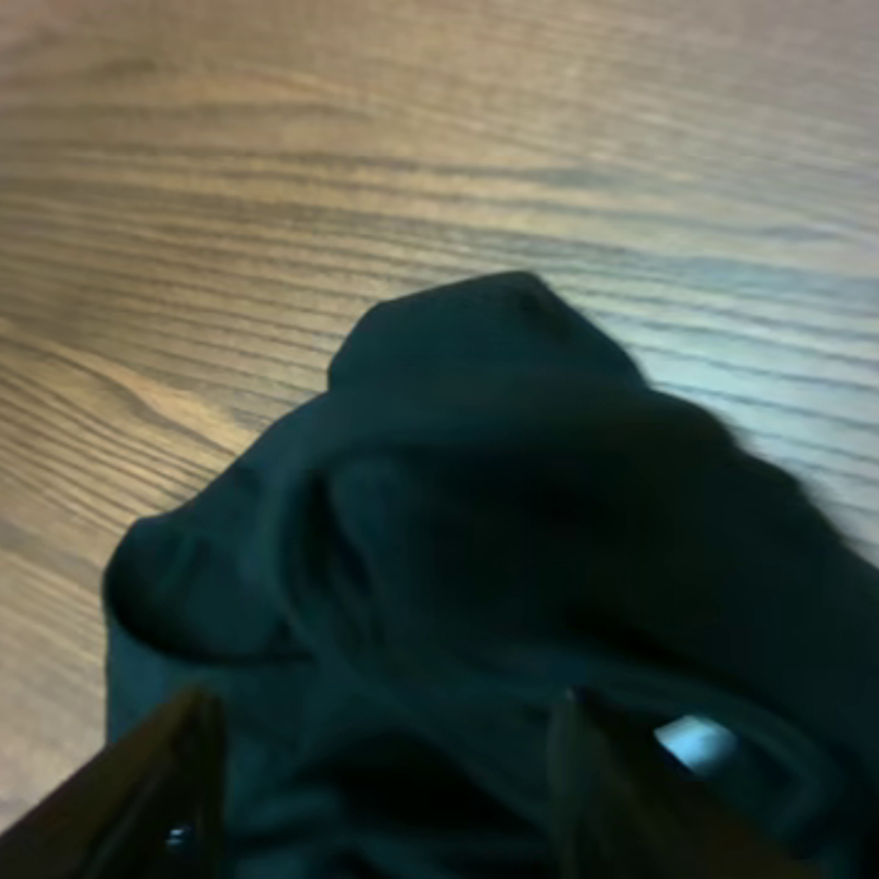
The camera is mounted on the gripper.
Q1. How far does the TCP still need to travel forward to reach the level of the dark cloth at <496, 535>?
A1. 14.2cm

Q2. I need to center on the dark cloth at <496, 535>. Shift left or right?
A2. Right

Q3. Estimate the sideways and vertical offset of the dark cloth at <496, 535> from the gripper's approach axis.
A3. Right by 3.5cm, then down by 6.1cm

